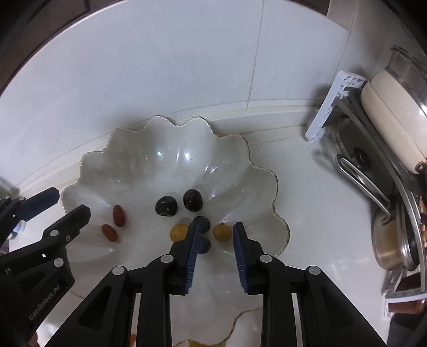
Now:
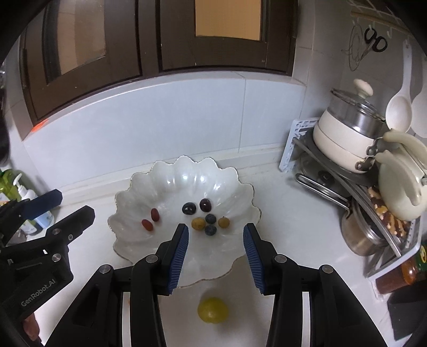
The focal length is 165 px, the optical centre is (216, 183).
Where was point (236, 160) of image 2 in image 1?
[243, 120]
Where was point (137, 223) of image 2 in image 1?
[95, 230]
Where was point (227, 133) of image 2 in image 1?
[229, 77]
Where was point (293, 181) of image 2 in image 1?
[321, 156]
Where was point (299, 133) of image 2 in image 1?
[342, 93]
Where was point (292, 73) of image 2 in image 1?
[328, 11]
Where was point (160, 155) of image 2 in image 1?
[121, 119]
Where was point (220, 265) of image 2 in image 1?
[215, 315]
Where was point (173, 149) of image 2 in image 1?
[139, 108]
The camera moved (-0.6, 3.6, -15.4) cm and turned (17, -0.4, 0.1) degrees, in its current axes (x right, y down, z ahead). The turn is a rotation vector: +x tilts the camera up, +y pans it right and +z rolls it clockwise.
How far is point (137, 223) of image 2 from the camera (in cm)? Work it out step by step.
Match in image 1: (95, 230)
Lens distortion: too large to triangulate
Depth ≈ 31.1 cm
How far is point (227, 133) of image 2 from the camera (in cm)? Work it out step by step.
Match in image 1: (229, 77)
Lens distortion: too large to triangulate
Depth ≈ 38.9 cm
